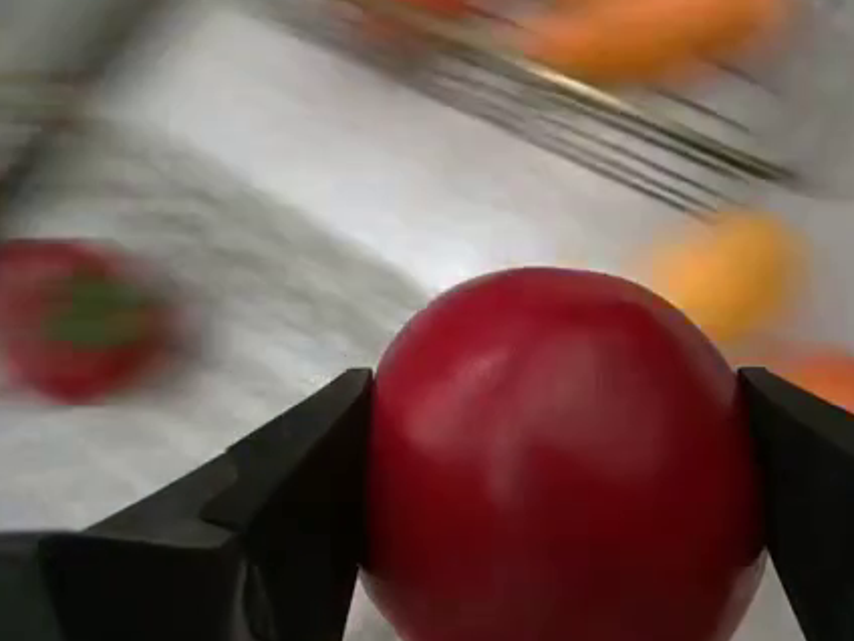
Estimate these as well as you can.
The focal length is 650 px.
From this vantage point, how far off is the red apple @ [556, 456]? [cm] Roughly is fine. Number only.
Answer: 8
